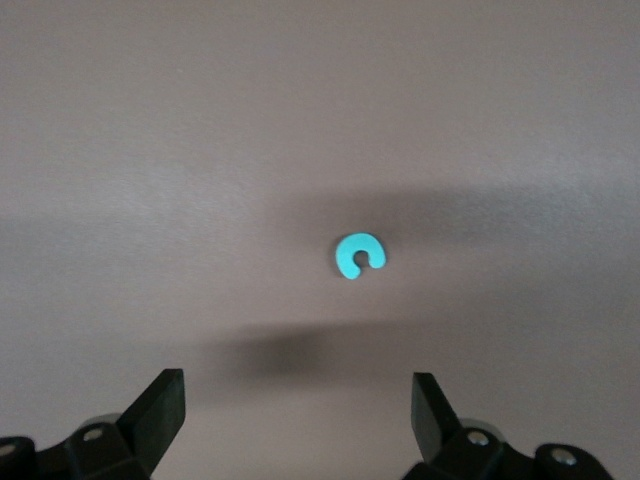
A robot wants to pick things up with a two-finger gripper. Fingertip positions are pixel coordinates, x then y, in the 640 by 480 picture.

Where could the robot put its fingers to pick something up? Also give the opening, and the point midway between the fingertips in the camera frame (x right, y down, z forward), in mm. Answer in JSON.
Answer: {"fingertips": [[326, 285], [387, 222]], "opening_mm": 47, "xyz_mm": [18, 5, 208]}

